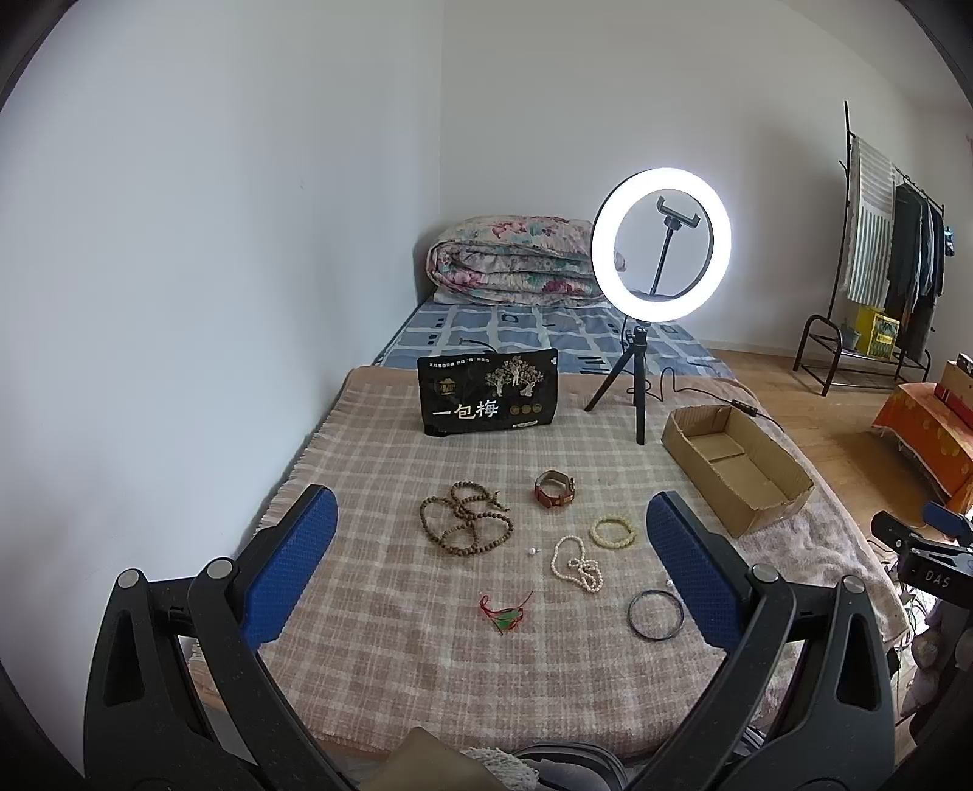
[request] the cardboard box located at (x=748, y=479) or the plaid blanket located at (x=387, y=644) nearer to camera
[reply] the plaid blanket
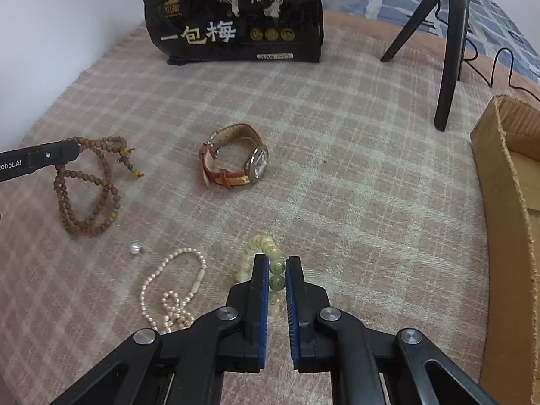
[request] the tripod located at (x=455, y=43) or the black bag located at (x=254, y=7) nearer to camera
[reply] the tripod
